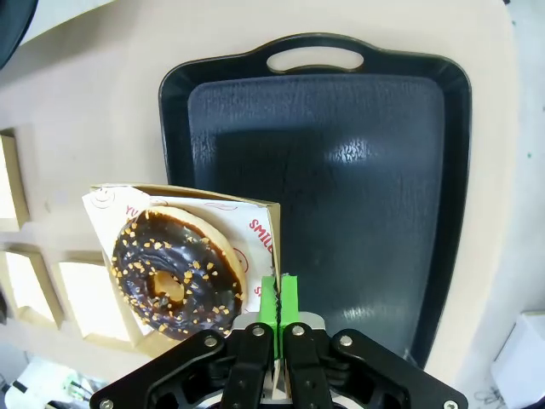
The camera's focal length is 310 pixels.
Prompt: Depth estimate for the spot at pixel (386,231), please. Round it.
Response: approx. 30 cm

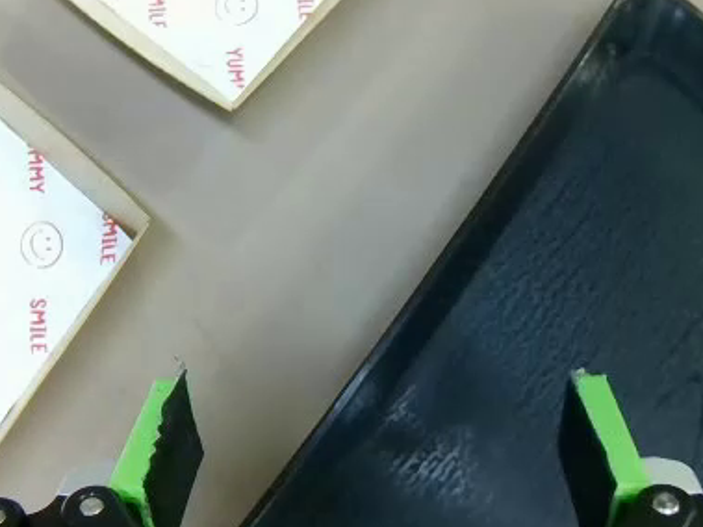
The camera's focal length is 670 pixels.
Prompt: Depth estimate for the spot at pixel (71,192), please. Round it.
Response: approx. 23 cm

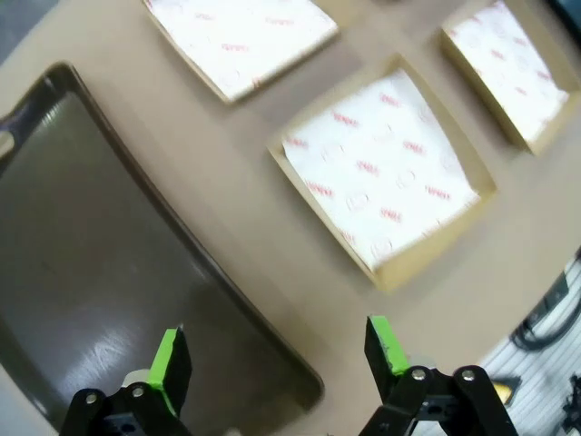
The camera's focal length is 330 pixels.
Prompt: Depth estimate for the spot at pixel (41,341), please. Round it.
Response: approx. 26 cm

